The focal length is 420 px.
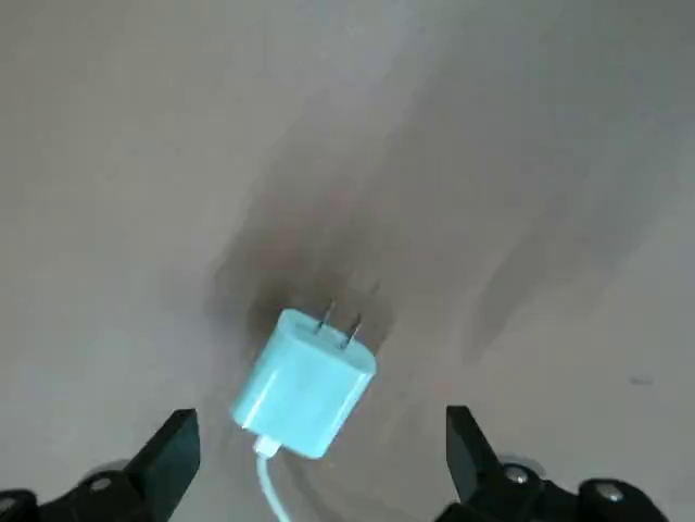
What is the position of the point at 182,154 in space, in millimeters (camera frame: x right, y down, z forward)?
(-64, -42, 162)

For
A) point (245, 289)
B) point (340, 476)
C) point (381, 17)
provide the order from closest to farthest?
point (381, 17), point (245, 289), point (340, 476)

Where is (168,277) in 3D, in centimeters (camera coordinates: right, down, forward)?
(-7.5, 0.6, 17.4)

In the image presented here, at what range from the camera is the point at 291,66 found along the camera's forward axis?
15.5 centimetres

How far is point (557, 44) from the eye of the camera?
156 mm

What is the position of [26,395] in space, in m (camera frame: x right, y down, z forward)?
(-0.143, 0.059, 0.185)

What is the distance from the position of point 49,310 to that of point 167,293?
0.05 metres

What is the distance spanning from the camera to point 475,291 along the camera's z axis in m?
0.18

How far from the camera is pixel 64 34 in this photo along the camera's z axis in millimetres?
151

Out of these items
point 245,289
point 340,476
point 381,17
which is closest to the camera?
point 381,17

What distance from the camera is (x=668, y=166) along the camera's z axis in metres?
0.17

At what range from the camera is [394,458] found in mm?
198

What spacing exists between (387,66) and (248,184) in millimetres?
69

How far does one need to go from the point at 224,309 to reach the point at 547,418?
0.16m

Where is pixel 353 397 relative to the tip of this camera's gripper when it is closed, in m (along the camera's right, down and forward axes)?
(0.010, -0.003, 0.005)

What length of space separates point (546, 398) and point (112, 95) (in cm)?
22.2

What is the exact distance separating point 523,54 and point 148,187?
0.15 meters

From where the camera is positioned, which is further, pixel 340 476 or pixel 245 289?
pixel 340 476

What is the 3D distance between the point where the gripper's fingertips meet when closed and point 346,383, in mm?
12

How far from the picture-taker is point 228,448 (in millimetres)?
194

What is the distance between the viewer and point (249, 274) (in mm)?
174

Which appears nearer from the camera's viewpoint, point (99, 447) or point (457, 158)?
point (457, 158)

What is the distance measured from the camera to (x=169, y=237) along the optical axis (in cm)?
17.0

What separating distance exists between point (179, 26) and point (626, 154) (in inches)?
7.00

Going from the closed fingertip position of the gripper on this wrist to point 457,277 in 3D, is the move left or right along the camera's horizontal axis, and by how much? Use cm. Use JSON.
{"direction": "right", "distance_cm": 5.4}

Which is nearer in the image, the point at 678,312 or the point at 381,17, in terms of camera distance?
the point at 381,17

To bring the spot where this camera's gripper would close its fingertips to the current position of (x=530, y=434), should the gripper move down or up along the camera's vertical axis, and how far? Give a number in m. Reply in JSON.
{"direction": "down", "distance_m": 0.026}
